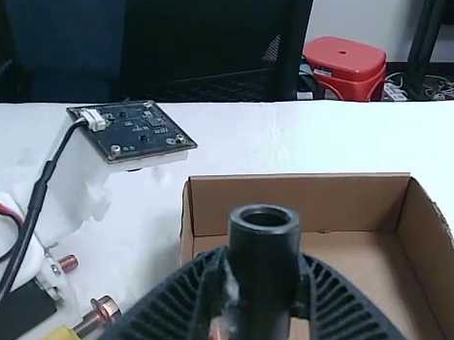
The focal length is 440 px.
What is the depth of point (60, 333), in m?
0.19
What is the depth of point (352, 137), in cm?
41.0
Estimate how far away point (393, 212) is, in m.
0.30
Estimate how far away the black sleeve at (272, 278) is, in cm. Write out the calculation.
Real size ≈ 2.0 cm
Opposite edges: (225, 276), (299, 280)
Apparent size = √((299 - 225)² + (280 - 276)²) = 74 px
Distance from the camera = focal length × real size / apparent size = 440 × 2.0 / 74 = 11.9 cm
